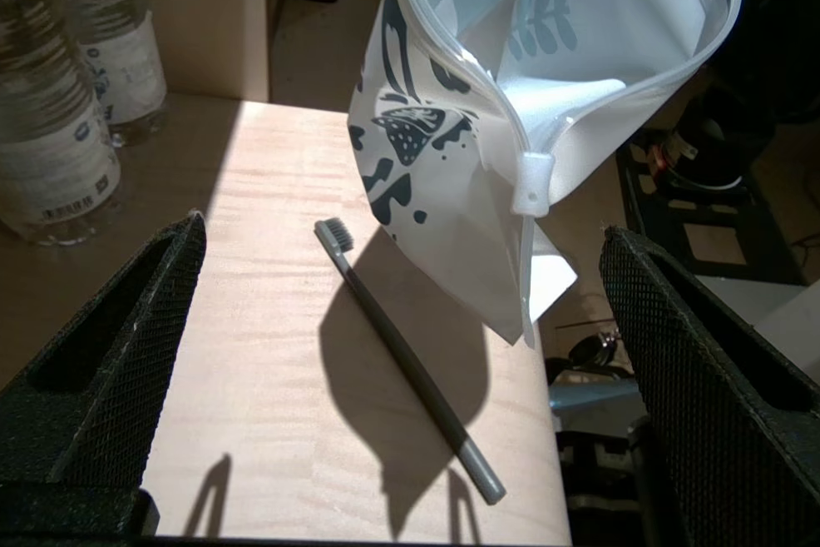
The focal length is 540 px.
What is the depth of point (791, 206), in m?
1.465
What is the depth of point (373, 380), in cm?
27.4
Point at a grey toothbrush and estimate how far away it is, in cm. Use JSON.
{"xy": [332, 231], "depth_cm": 32.2}
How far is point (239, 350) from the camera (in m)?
0.282
